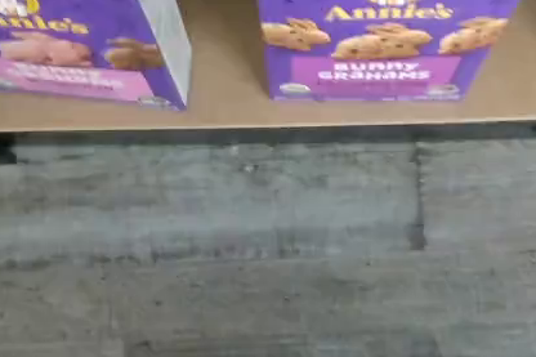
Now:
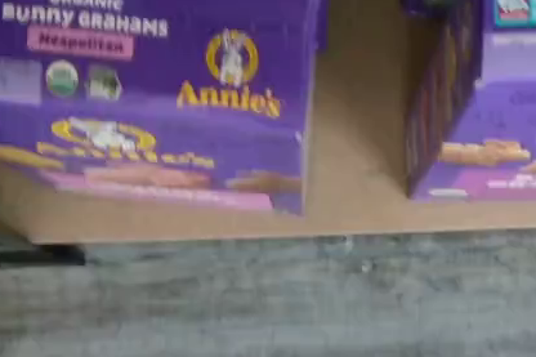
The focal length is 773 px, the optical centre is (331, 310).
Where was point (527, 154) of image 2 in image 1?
[327, 36]
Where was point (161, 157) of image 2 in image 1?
[48, 24]
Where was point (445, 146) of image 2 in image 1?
[263, 26]
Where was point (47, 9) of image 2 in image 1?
out of view
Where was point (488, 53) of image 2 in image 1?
out of view
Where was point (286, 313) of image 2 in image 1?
[183, 204]
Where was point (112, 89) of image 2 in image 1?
out of view
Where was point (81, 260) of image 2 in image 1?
[13, 160]
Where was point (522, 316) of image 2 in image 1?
[375, 207]
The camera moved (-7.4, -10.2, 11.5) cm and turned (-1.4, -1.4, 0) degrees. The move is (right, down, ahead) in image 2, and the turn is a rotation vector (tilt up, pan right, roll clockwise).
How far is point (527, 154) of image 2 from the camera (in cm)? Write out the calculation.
Same point in image 1: (327, 36)
Lens distortion: small
Corrected for the turn = (327, 36) rotated by (1.4, 1.4, 0) degrees = (346, 14)
Parallax in x = 346 - 527 = -181 px
Pixels from centre = 346 - 331 = 15 px
Depth = (focal length · move right - pixels from centre · move ahead) / parallax = (773 · (-7.4) - 15 · 11.5) / (-181) = (-5720.2 - 172.5) / (-181) = -5892.7 / (-181) = 32.6 cm
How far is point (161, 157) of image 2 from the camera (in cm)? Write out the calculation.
Same point in image 1: (48, 24)
Lens distortion: small
Corrected for the turn = (48, 24) rotated by (1.4, 1.4, 0) degrees = (67, 5)
Parallax in y = 5 - 157 = -152 px
Pixels from centre = 5 - 310 = -305 px
Depth = (focal length · move down - pixels from centre · move ahead) / parallax = (773 · (-10.2) - (-305) · 11.5) / (-152) = (-7884.6 - (-3507.5)) / (-152) = -4377.1 / (-152) = 28.8 cm
